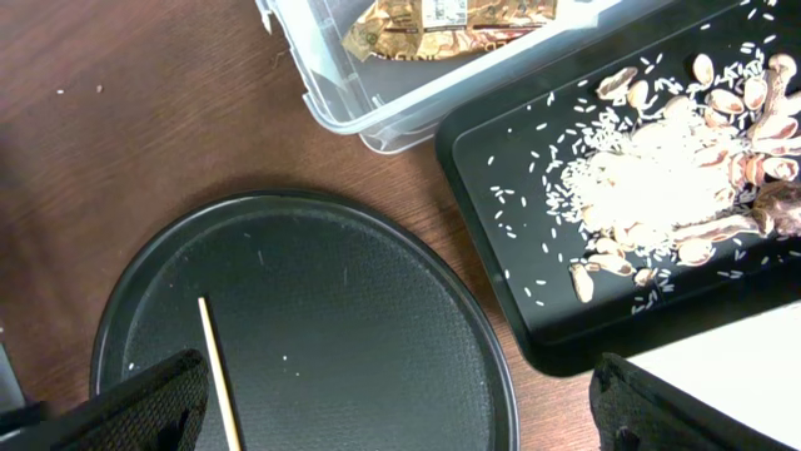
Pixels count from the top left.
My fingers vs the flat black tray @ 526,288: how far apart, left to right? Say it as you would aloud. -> right: ninety-two millimetres
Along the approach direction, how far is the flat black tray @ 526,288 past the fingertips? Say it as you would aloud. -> one hundred seventy-seven millimetres
